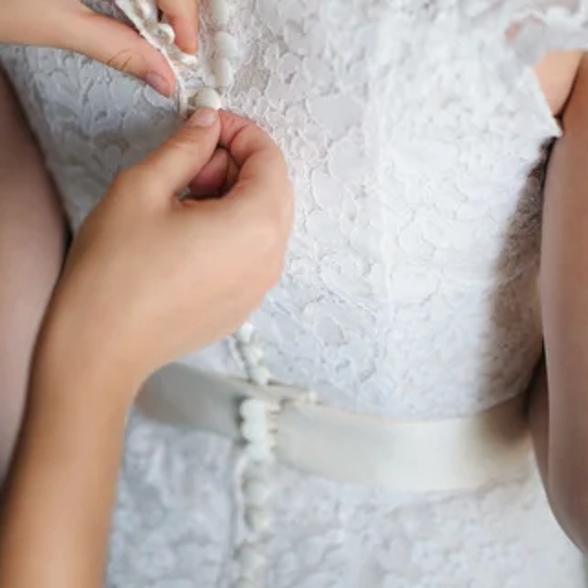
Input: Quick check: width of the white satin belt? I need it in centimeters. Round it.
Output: ~4 cm.
